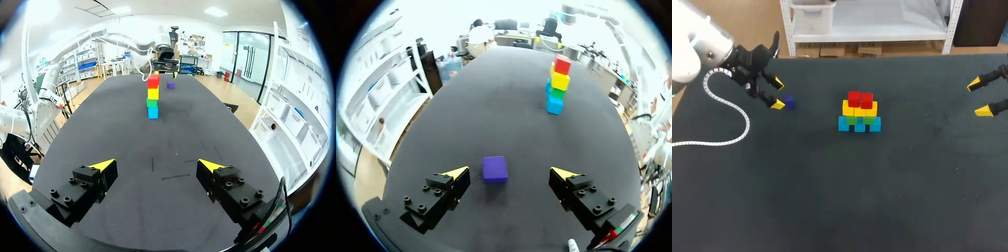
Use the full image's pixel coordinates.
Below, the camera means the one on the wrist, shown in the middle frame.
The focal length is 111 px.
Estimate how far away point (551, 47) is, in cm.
206.8
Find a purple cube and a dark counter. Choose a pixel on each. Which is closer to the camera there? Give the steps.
Purple cube: at (494, 169), depth: about 13.1 cm
Dark counter: at (493, 121), depth: about 21.5 cm
Comparison: 13.1 < 21.5
Answer: purple cube
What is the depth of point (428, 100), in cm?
132.9
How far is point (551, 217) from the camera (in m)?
0.113
